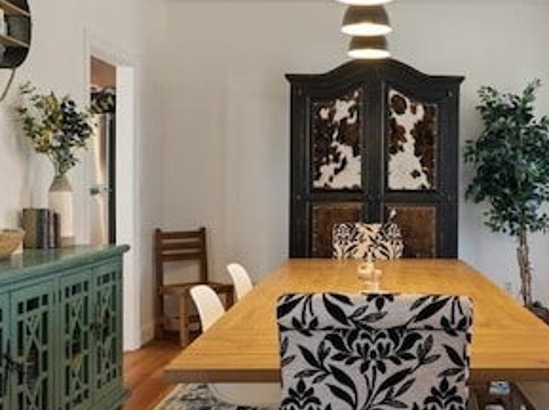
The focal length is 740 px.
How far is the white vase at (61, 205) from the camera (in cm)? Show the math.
Endpoints: (60, 174), (62, 245)
True span: about 33.6 cm
Span in the image = sqrt((62 - 60)^2 + (245 - 174)^2) = 71 px
Depth = focal length * true span / span in the image = 740 * 33.6 / 71 = 350.2 cm
